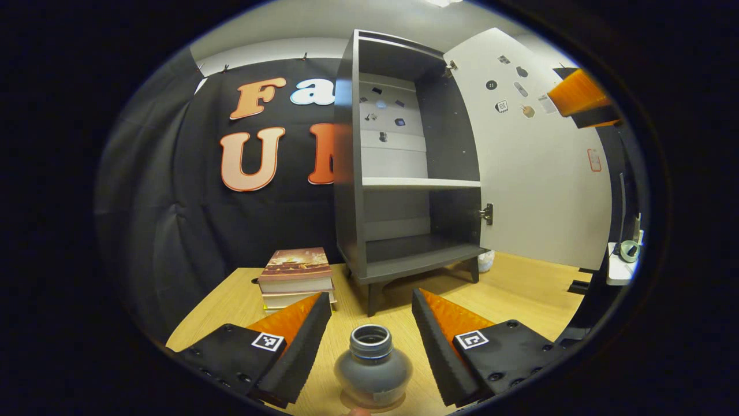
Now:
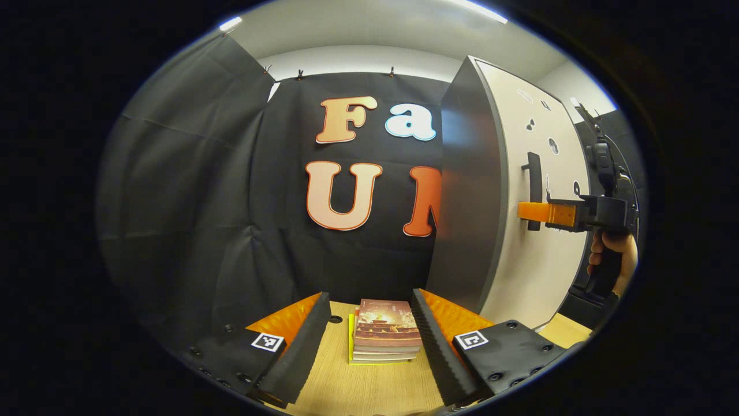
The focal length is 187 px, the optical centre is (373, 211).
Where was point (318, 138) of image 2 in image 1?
[232, 116]
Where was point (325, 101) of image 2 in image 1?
[242, 86]
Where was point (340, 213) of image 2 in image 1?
[250, 174]
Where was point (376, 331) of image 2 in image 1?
[283, 269]
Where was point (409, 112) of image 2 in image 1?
[313, 85]
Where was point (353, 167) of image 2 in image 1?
[260, 133]
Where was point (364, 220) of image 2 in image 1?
[271, 176]
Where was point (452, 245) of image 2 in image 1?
[339, 173]
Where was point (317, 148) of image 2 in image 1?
[230, 124]
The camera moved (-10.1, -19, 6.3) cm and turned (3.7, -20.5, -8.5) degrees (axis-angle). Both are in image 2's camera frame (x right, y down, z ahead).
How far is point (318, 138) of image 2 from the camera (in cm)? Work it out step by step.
In image 1: (232, 116)
Lens distortion: too large to triangulate
Depth ≈ 75.8 cm
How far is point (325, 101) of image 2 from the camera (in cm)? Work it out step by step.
In image 1: (242, 86)
Lens distortion: too large to triangulate
Depth ≈ 77.4 cm
